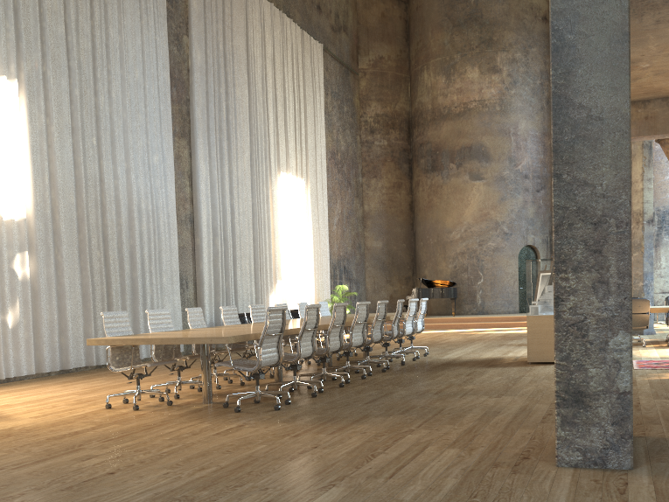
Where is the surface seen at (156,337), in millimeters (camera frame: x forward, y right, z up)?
(7560, -1762, -851)

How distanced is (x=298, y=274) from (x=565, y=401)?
16927mm

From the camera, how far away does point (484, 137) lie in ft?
85.6

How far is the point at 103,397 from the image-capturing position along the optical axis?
29.6 ft

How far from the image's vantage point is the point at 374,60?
2808 centimetres

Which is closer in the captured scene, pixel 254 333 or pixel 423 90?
pixel 254 333

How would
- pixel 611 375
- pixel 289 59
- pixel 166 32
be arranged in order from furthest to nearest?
pixel 289 59 → pixel 166 32 → pixel 611 375

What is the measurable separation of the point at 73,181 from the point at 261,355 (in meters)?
6.88

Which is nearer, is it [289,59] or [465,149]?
[289,59]

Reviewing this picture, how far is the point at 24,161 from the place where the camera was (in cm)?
1188

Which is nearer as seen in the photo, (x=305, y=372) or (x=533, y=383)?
(x=533, y=383)

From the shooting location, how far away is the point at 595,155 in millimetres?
4629

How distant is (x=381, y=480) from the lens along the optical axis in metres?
4.41

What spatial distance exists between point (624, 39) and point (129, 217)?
10997mm

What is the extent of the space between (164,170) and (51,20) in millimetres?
3574

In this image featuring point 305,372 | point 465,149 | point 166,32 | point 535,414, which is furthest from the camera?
point 465,149

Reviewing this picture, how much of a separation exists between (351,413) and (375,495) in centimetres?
302

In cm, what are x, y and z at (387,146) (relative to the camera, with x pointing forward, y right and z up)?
(2806, 190, 366)

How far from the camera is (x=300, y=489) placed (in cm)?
427

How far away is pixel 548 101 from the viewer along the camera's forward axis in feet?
88.2

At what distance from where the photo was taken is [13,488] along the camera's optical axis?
4.54 metres

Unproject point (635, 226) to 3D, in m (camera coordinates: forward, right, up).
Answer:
(17.52, 6.79, 0.53)

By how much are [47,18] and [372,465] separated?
33.9ft
